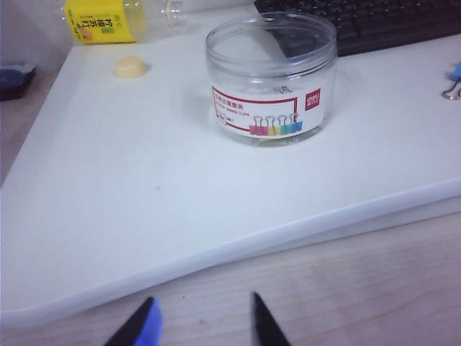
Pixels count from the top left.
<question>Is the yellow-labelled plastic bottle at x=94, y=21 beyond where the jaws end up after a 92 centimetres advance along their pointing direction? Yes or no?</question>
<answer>No</answer>
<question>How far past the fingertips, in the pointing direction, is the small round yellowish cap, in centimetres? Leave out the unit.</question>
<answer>31.5</answer>
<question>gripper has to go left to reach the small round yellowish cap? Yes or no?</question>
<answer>Yes</answer>
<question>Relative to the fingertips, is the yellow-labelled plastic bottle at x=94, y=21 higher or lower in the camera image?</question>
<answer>Higher</answer>
